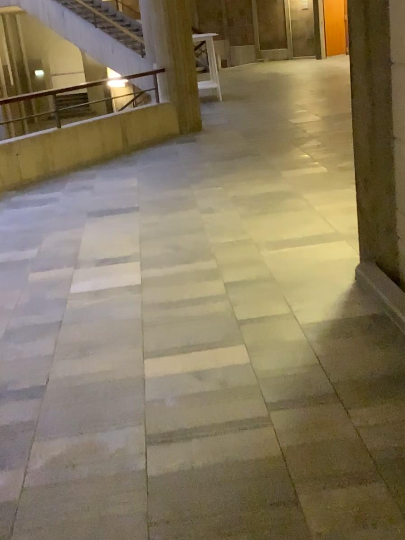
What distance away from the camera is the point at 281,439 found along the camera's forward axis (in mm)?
2793

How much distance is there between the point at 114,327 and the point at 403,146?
181cm

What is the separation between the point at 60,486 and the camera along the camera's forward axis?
8.77ft

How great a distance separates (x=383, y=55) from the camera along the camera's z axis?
3782mm

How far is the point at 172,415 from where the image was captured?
3047mm

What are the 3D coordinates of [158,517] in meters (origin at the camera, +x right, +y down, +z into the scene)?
(-0.14, 0.81, 2.46)

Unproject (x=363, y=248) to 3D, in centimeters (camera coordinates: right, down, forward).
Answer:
(97, -13, 436)

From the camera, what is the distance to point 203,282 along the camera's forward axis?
14.6 ft

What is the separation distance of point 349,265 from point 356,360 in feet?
4.19

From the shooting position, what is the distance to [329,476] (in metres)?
2.55

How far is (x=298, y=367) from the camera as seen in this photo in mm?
3307

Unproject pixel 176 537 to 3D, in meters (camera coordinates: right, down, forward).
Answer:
(-0.08, 0.84, 2.36)

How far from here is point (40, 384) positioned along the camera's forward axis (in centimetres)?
341

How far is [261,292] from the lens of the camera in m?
4.20
